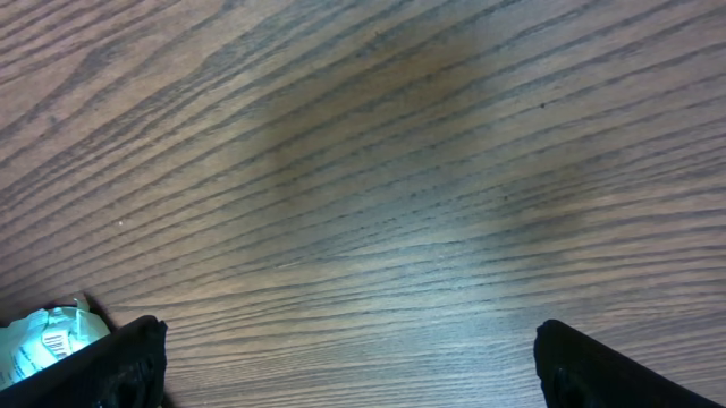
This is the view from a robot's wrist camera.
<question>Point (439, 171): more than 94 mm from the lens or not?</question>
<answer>yes</answer>
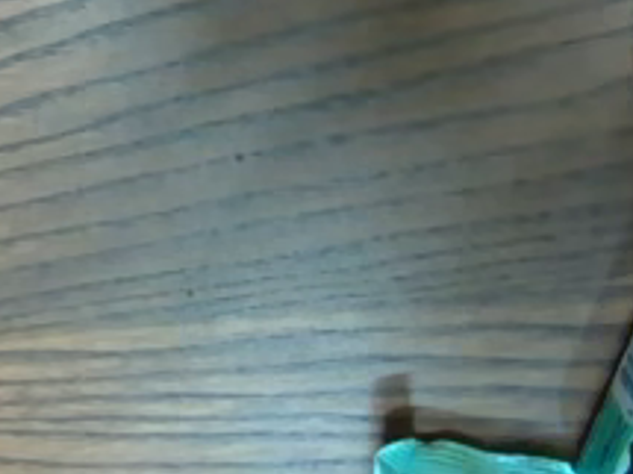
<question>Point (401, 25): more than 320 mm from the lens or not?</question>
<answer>no</answer>
